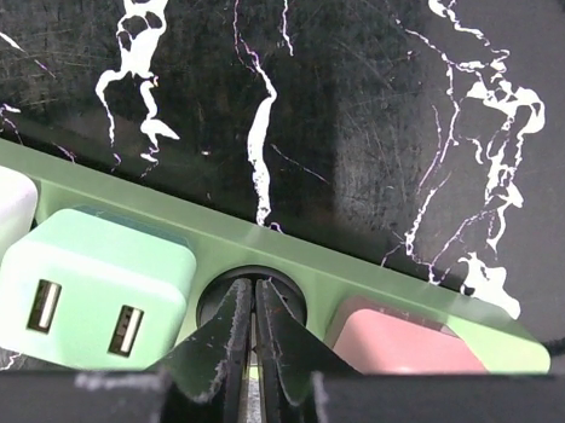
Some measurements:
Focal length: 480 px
Of the long green power strip at pixel (265, 237) and the surface at (267, 291), the one nearer the lens is the surface at (267, 291).
Of the surface at (466, 164) and the surface at (44, 401), the one nearer the lens is the surface at (44, 401).
Of the surface at (224, 140) and the surface at (80, 274), the one nearer the lens is the surface at (80, 274).
Of the surface at (71, 254) and the surface at (488, 345), the one nearer the lens is the surface at (71, 254).
The distance of the long green power strip at pixel (265, 237) from the surface at (80, 274) is about 7.7 centimeters.
A straight line from the surface at (44, 401) to the surface at (267, 291) would be 10.2 centimeters long.
